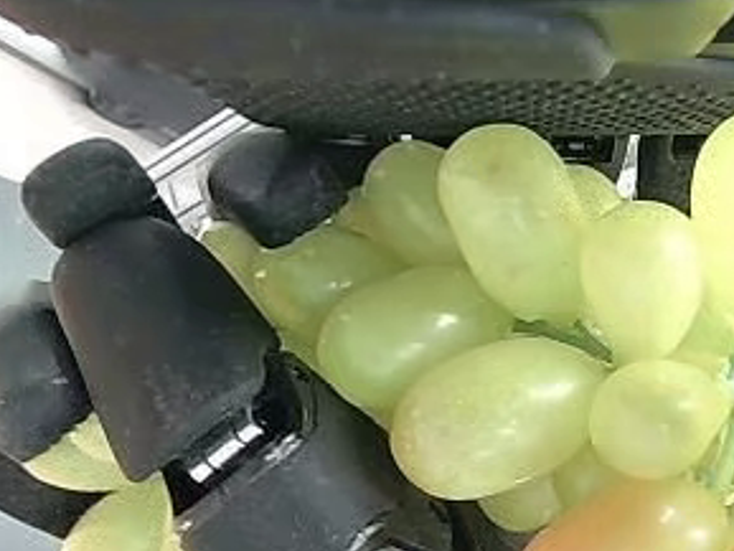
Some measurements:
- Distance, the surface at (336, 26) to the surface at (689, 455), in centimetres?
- Around 6.8 cm.
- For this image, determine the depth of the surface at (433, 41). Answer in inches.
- Maybe 2.5 in.
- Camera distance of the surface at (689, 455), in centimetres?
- It's 9.5 cm away.
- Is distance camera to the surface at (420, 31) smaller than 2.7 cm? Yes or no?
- no
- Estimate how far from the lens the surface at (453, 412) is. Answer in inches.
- Maybe 3.9 in.
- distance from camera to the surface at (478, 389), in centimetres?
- Around 10.0 cm.
